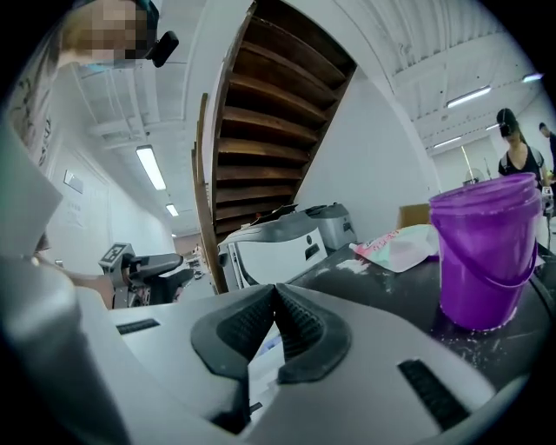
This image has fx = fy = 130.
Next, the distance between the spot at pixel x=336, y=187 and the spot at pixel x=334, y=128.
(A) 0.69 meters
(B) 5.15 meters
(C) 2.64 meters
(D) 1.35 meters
A
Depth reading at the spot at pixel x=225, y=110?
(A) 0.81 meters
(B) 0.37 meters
A
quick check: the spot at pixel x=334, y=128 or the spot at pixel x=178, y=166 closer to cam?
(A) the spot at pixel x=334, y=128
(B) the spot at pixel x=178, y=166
A
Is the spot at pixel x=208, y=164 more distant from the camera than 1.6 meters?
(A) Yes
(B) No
B
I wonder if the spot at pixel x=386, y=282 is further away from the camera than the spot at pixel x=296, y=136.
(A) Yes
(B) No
B
